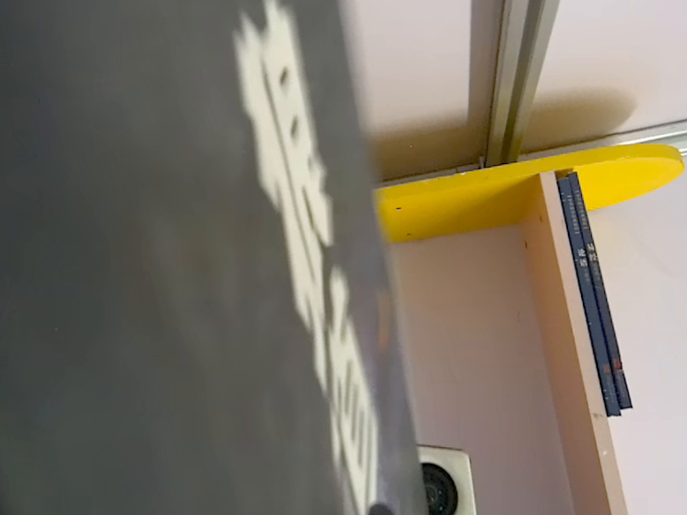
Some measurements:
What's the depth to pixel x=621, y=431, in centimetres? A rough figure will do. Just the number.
69
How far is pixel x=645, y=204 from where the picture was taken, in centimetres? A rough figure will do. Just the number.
70
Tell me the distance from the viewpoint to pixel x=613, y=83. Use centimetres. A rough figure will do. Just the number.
55
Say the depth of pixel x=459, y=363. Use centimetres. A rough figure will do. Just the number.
72
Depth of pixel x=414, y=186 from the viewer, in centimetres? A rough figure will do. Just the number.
56
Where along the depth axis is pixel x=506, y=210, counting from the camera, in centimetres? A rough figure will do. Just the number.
65
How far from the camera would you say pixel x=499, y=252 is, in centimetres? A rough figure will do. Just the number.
72
